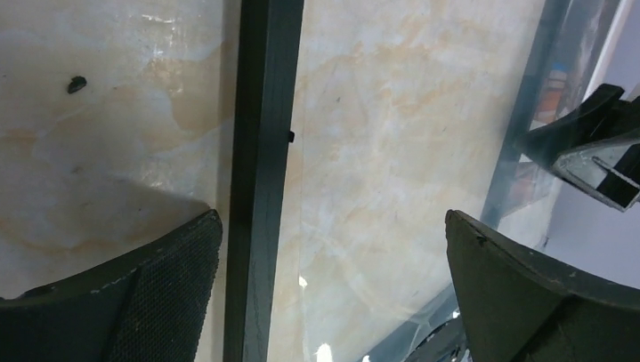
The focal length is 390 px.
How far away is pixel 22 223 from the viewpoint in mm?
107

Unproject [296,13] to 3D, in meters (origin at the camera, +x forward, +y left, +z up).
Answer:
(0.139, 0.008, 0.061)

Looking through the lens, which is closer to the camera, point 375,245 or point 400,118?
point 400,118

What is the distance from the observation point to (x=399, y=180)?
0.250m

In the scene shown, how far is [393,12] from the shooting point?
0.186m

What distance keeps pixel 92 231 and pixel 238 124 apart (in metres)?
0.059

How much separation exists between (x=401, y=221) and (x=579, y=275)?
19.1 cm

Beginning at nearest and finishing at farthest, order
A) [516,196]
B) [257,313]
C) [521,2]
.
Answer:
[257,313]
[521,2]
[516,196]

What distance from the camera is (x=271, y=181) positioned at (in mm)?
160

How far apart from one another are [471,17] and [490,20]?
31 mm

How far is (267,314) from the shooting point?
0.188 metres

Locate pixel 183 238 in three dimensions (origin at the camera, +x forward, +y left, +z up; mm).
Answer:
(114, 40, -17)

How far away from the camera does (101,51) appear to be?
0.105 m

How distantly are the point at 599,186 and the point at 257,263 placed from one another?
29.8 cm

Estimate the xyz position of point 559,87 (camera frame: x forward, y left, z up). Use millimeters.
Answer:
(456, -294, 115)

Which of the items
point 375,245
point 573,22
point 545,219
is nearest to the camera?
point 375,245

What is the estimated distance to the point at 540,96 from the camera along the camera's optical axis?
41.0 cm

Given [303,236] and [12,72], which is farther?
[303,236]

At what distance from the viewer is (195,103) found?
130 millimetres

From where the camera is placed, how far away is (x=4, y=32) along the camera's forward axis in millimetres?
90

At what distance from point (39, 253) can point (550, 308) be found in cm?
13.2

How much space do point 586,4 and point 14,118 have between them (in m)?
0.532

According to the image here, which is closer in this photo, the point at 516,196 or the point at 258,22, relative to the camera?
the point at 258,22
